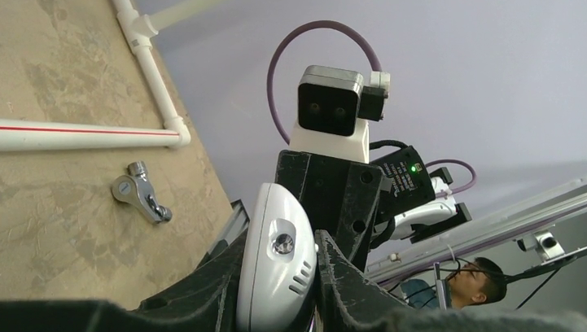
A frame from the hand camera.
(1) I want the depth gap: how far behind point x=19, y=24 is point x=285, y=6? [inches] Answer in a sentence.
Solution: The gap is 15.2 in.
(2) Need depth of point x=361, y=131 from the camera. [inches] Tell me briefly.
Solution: 9.9 in or so.
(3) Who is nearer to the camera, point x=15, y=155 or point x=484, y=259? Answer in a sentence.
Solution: Point x=15, y=155 is closer to the camera.
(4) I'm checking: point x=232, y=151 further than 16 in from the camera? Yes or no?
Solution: yes
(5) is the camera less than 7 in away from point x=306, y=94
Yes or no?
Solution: no
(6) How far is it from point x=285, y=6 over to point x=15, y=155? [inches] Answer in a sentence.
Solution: I get 23.7 in.
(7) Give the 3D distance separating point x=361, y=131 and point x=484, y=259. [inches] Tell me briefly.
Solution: Close to 28.1 in.
